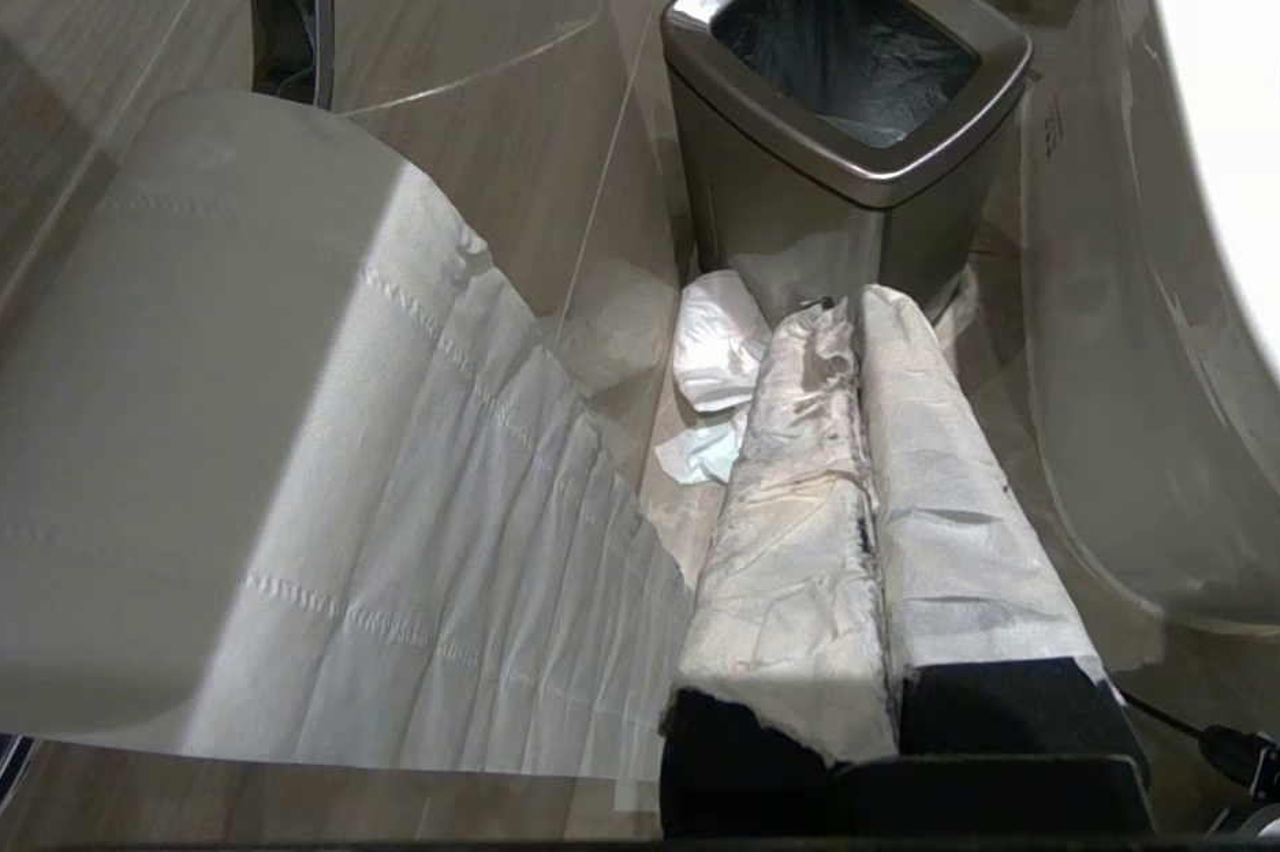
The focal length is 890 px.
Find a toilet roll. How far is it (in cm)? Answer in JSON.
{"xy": [277, 542], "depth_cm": 13.2}
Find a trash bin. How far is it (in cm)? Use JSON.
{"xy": [849, 68], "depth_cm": 70.5}
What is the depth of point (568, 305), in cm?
51.8
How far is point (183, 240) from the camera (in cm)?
13.6
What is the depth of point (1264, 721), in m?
0.665
